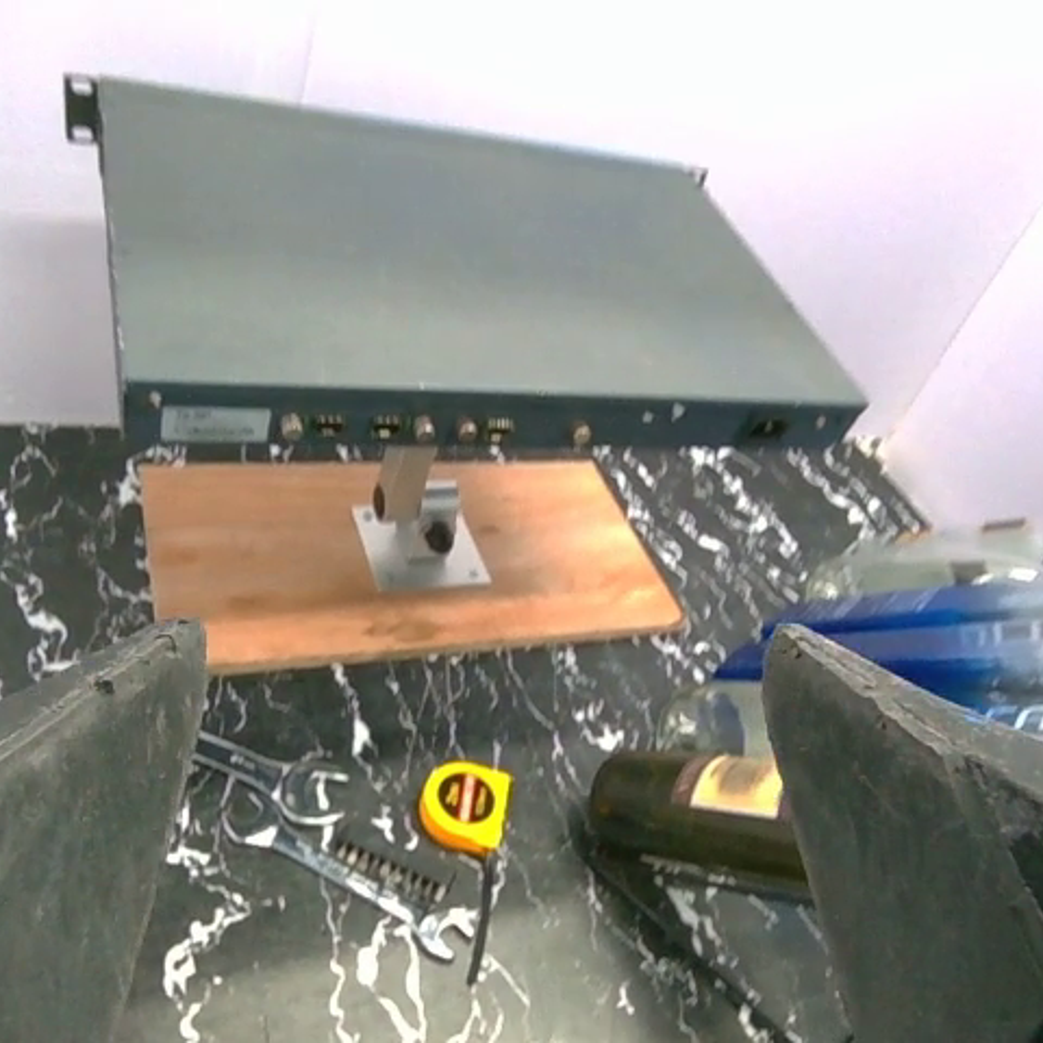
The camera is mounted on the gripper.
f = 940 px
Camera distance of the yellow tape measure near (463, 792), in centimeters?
63.4

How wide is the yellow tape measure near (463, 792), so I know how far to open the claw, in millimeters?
58

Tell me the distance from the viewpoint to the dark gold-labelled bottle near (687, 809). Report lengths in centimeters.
57.5

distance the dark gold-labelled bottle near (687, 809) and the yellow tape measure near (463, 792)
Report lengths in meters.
0.151

